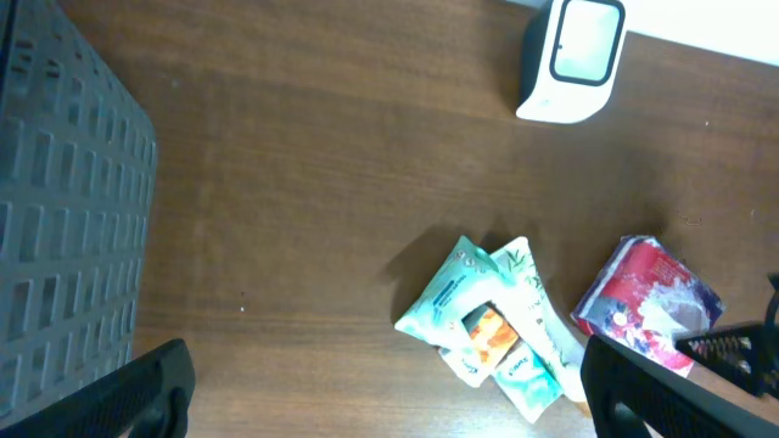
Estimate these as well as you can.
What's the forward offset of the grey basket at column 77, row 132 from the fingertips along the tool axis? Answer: around 14.8 cm
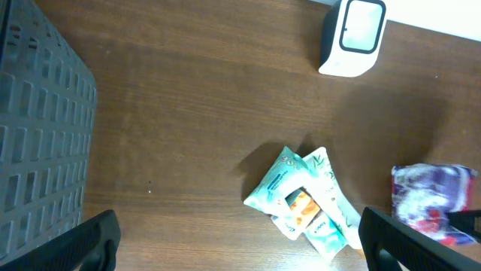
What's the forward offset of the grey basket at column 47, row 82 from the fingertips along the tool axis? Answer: around 14.8 cm
